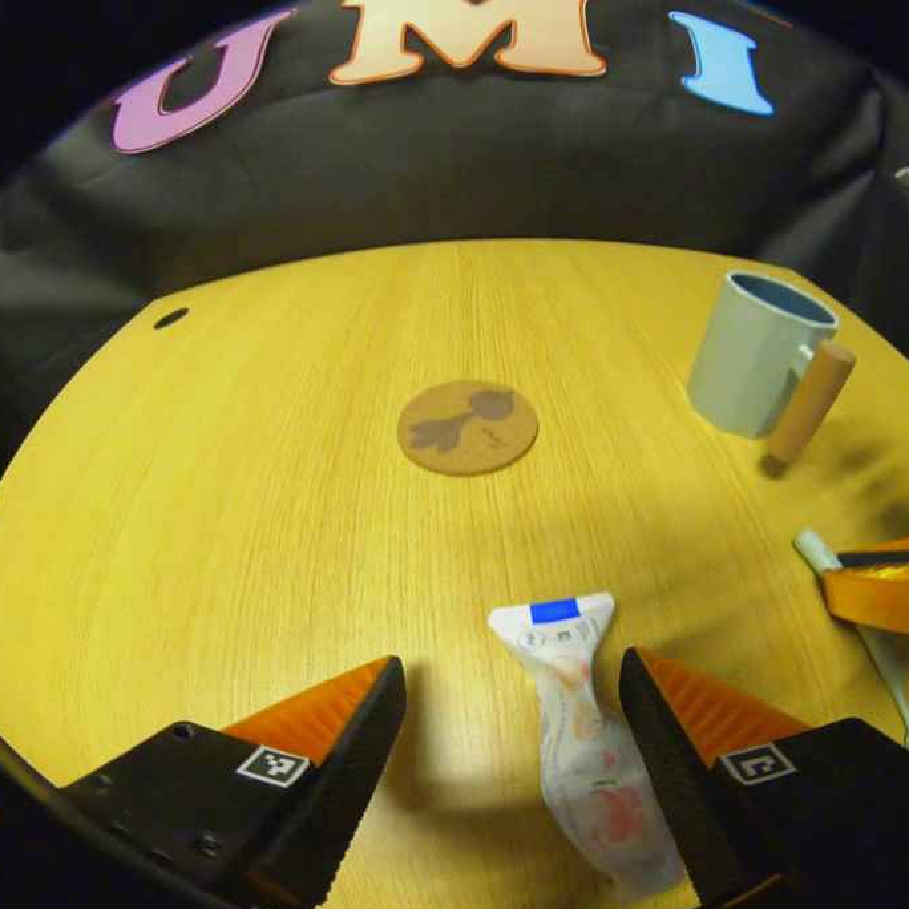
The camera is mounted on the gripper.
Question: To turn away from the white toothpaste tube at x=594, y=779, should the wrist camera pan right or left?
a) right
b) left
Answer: b

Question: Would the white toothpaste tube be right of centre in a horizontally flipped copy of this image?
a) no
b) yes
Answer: a

